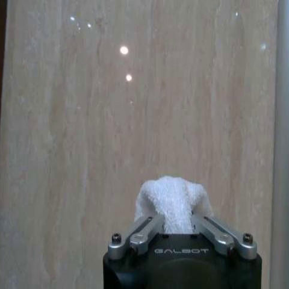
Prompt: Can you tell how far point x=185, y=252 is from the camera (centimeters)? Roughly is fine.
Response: 13 cm.

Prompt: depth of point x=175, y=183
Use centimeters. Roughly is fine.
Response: 19 cm.

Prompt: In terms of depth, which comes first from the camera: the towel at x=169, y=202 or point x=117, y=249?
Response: Point x=117, y=249.

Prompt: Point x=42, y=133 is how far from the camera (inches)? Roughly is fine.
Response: 14 in.

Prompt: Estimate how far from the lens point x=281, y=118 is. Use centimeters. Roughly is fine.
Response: 35 cm.

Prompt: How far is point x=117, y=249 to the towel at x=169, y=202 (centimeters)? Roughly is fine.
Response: 7 cm.

